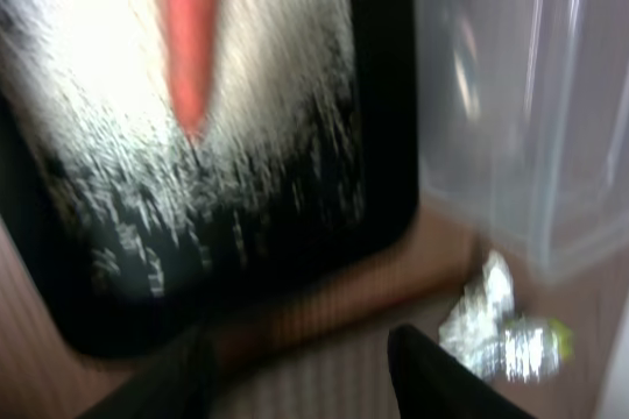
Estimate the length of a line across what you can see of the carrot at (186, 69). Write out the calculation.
Real size ~ 1.9 cm
Opposite edges: (169, 69), (211, 69)
Size in the image = 211 - 169 = 42 px
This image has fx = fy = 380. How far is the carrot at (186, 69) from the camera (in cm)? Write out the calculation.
Depth = focal length * real size / size in the image = 380 * 1.9 / 42 = 17.2 cm
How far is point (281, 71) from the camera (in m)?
0.20
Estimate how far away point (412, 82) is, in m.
0.23
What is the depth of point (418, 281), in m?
0.31
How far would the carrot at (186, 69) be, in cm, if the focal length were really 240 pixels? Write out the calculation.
Depth = focal length * real size / size in the image = 240 * 1.9 / 42 = 10.9 cm
